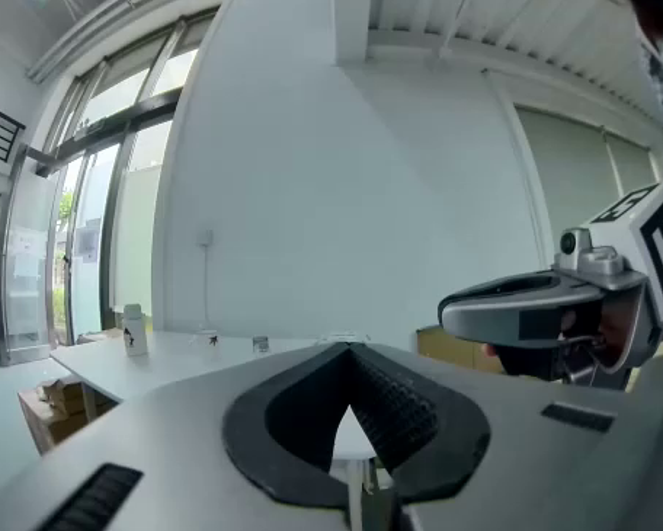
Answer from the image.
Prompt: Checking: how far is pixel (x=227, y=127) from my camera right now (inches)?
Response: 43.2 in.

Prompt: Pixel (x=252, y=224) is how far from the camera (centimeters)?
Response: 106.0 cm.

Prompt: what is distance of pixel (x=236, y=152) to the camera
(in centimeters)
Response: 108.4 cm.

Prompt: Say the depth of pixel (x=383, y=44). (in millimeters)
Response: 952 mm.

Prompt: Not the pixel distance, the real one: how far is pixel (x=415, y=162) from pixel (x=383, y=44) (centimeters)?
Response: 85.7 cm.

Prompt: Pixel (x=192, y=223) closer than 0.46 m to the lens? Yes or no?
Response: No.

